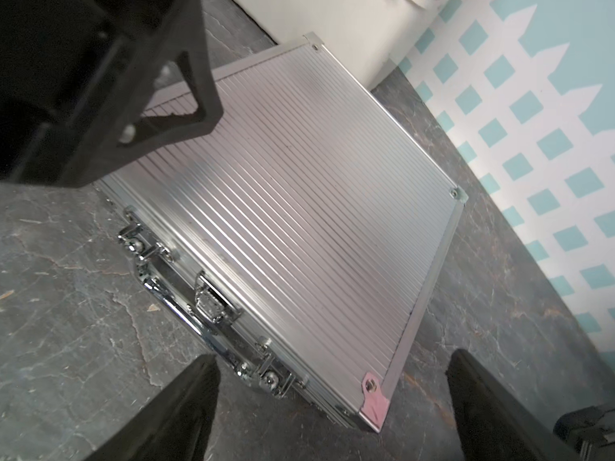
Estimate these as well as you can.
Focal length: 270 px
### how about the point at x=306, y=70, is it farther than 40 centimetres from the camera
Reply YES or NO.
NO

### Can you tell if the point at x=469, y=211 is more than 20 centimetres away from the camera? Reply YES or NO.
YES

### How far off is the point at x=90, y=319 from whoever took this picture? A rough figure will do. Tell me briefly.
It's roughly 16 centimetres from the lens.

### How far is the point at x=58, y=413 from me, looking through this camera? A rough figure will do. Tell me briefly.
Looks like 14 centimetres.

### Work out how far the point at x=283, y=226 is from the camera's viewpoint. A rough figure will do. Tell me briefly.
It's roughly 16 centimetres from the lens.

### distance from camera to the point at x=264, y=254? A rough figure will do. Tell me briefly.
15 centimetres, roughly.

### What's the camera's distance to the point at x=159, y=381? A rough figure will do. Tell me briefly.
About 16 centimetres.

